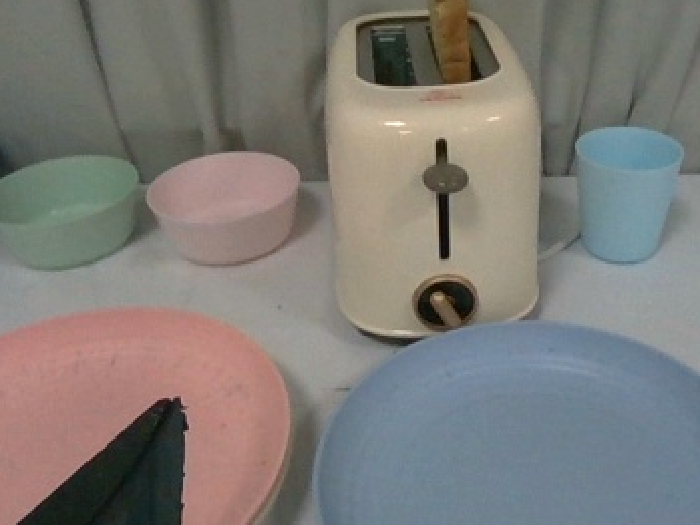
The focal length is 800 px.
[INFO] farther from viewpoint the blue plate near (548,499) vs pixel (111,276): Pixel (111,276).
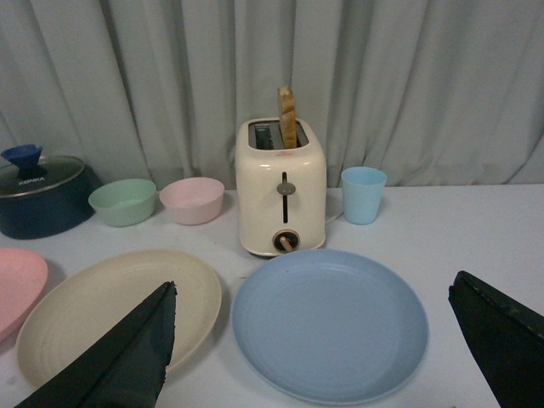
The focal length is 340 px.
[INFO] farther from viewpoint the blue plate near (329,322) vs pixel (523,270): Pixel (523,270).
